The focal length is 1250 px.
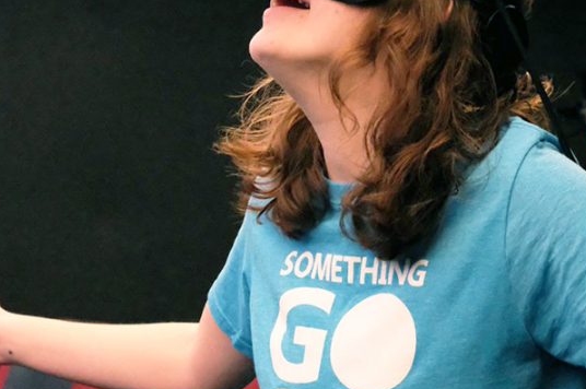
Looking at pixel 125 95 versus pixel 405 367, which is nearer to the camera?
pixel 405 367

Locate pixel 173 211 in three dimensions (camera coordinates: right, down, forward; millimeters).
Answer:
(-438, 62, 4645)

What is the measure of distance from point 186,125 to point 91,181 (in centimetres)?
46

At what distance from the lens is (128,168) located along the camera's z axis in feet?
15.4

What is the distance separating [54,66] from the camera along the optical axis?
15.6ft

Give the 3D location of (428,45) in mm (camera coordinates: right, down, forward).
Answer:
(111, -123, 1025)

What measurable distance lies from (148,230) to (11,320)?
133 inches

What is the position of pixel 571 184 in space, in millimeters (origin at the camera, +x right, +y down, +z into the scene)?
(207, -8, 922)

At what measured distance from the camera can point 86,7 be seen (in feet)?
15.4

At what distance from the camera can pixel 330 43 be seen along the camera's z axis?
1.02m

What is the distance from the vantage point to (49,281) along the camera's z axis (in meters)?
4.84

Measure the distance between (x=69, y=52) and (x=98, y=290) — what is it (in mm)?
895

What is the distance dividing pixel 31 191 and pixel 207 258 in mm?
775

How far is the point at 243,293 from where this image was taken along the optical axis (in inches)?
46.6

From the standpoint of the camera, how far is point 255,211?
45.9 inches

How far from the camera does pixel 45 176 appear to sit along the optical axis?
4.83m

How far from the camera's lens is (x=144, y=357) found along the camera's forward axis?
1.28 meters

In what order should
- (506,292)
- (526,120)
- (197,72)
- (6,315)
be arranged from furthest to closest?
(197,72)
(6,315)
(526,120)
(506,292)

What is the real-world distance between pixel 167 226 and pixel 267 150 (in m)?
3.49

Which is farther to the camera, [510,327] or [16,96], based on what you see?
[16,96]

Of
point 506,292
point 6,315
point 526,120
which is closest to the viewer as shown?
point 506,292

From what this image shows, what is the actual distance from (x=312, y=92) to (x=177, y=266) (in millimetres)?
3645

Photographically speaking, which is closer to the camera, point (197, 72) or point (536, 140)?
point (536, 140)
